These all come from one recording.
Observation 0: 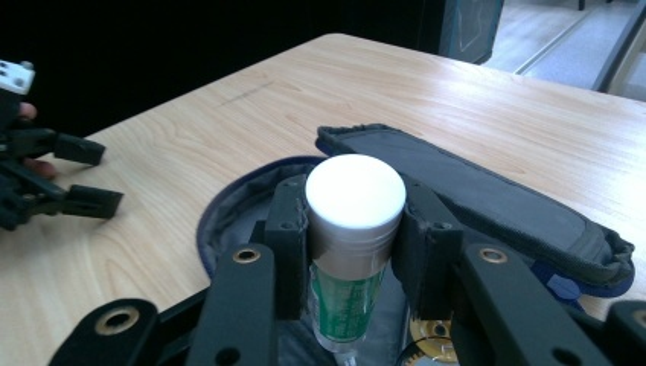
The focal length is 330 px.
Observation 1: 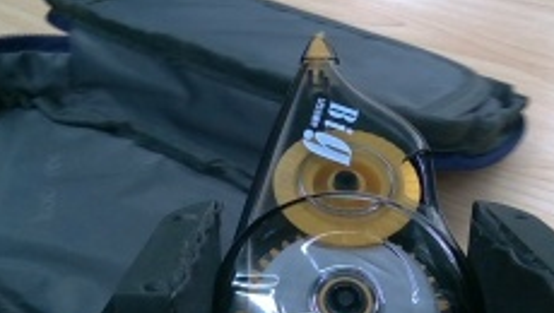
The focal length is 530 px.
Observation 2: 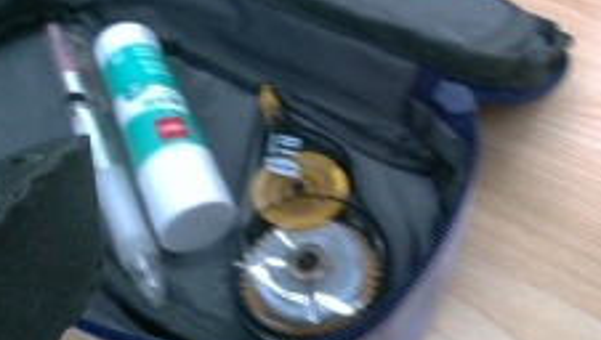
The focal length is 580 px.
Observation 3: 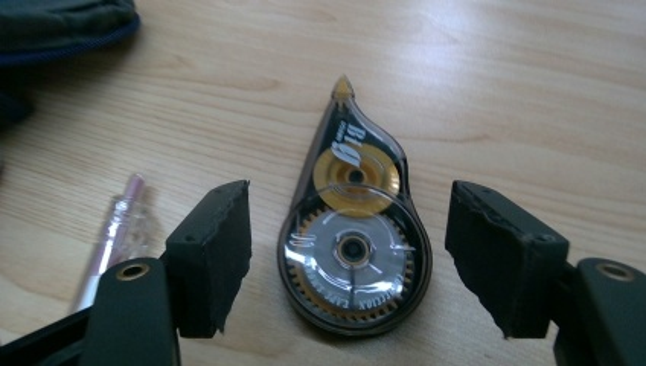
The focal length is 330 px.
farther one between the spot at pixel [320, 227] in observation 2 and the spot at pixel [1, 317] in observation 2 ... The spot at pixel [320, 227] in observation 2.
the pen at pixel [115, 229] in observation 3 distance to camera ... 11.0 cm.
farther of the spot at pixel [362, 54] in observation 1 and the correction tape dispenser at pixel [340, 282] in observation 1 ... The spot at pixel [362, 54] in observation 1.
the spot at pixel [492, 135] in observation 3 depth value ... 14.7 cm.
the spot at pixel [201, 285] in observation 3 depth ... 6.5 cm.
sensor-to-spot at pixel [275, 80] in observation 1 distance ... 18.0 cm.
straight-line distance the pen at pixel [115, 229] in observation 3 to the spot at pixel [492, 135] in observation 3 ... 15.5 cm.
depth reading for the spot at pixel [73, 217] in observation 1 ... 20.3 cm.
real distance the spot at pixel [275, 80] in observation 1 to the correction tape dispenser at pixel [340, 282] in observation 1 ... 10.7 cm.
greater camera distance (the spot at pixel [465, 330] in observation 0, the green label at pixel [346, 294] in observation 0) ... The green label at pixel [346, 294] in observation 0.
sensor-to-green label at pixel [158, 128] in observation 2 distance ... 19.7 cm.
